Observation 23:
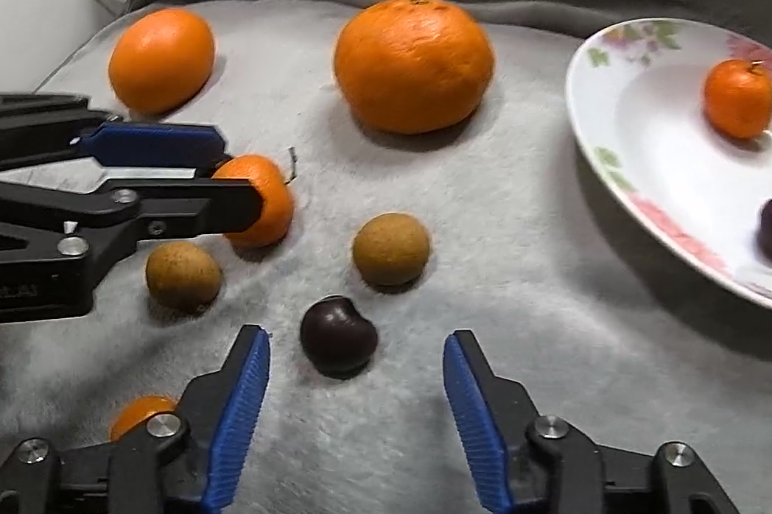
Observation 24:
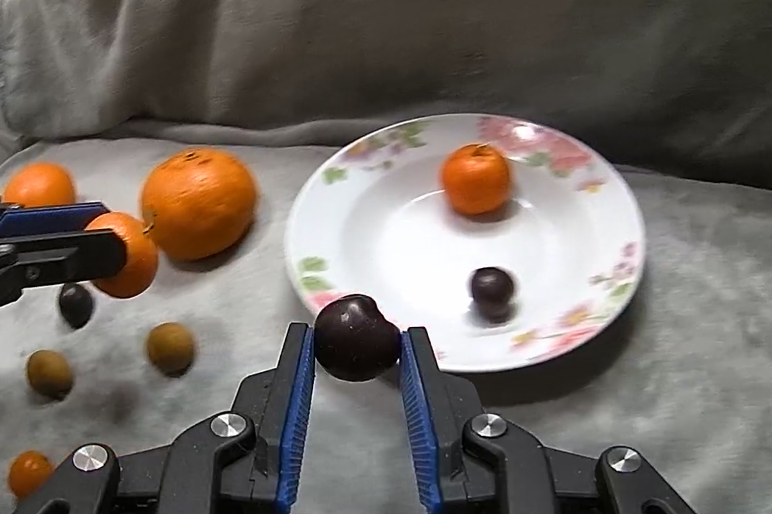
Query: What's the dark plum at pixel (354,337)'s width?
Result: about 0.022 m
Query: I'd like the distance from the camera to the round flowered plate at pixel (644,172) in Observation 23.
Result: about 0.153 m
